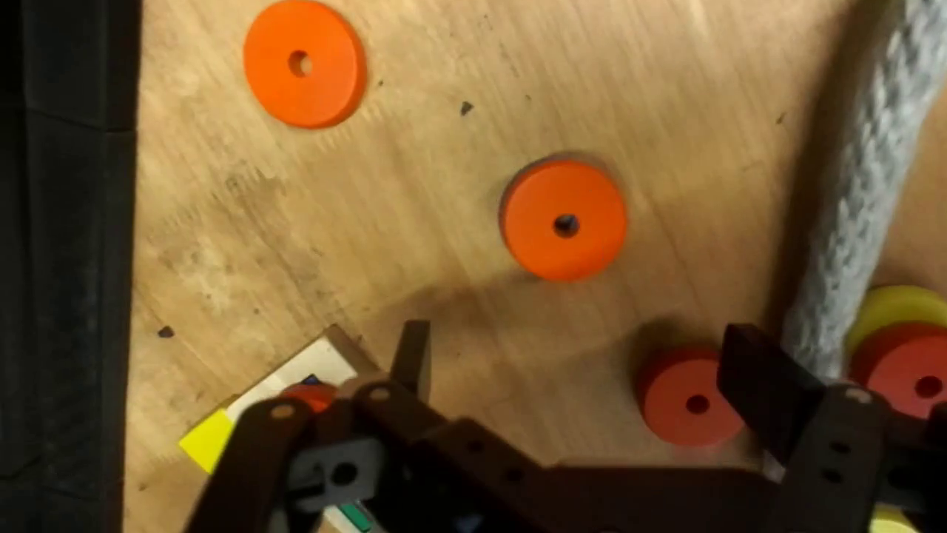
Edge to edge, how wide is the red-orange disc at (564, 220), in cm? Tell me briefly.
The red-orange disc at (564, 220): about 3.6 cm.
